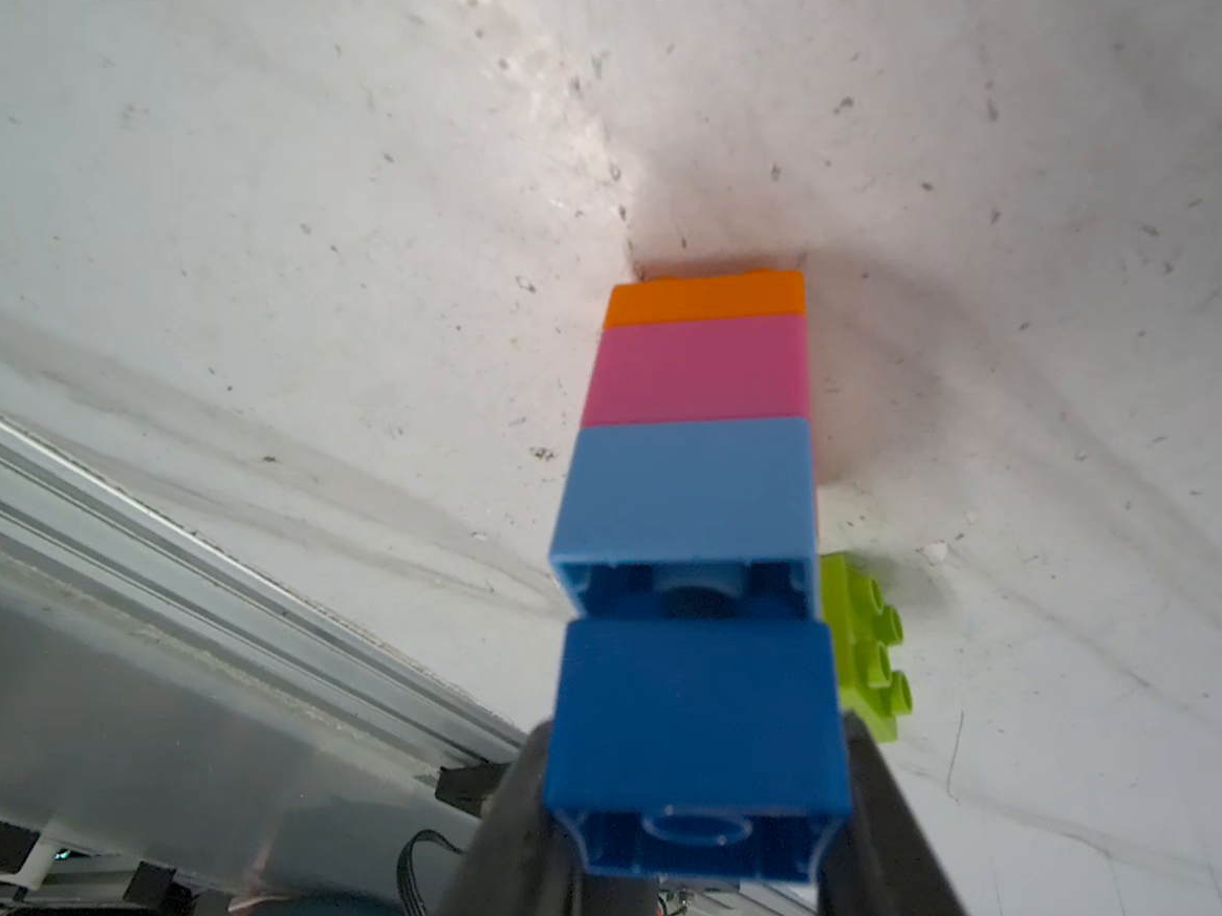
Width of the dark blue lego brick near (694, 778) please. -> ~3.1 cm
